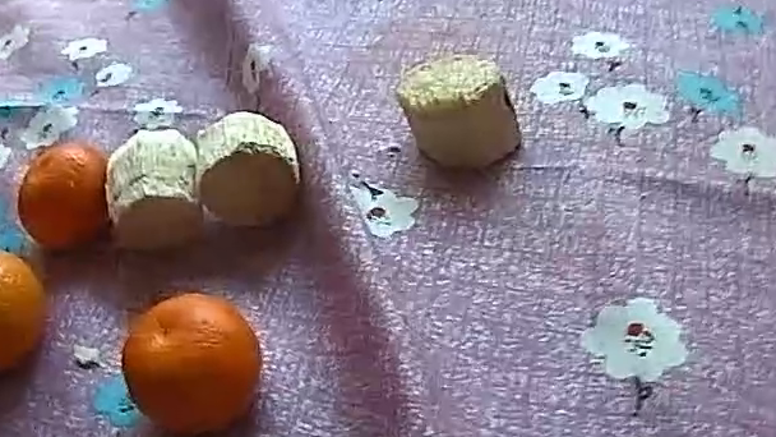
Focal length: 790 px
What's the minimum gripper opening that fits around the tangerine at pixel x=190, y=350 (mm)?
33 mm

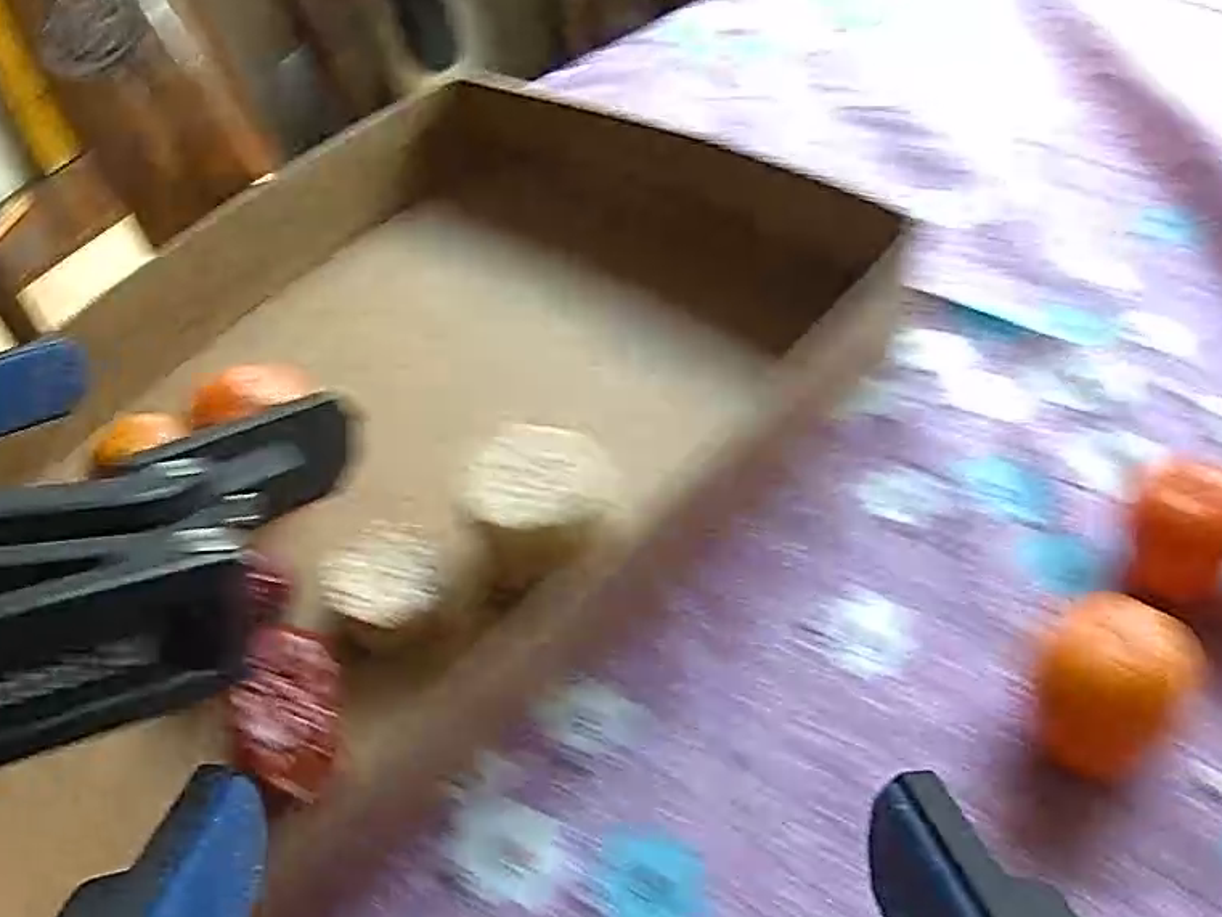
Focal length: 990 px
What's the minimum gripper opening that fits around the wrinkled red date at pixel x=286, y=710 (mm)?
24 mm

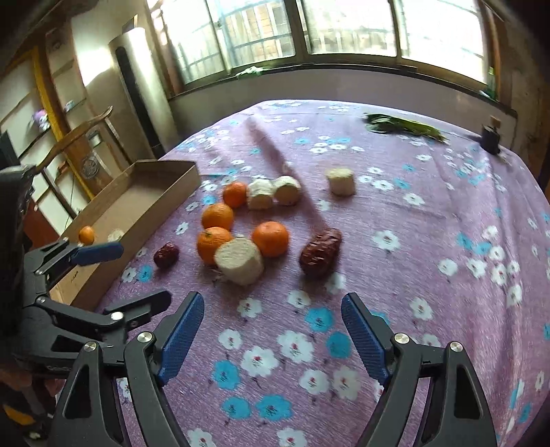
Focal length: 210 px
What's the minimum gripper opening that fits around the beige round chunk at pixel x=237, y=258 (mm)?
34 mm

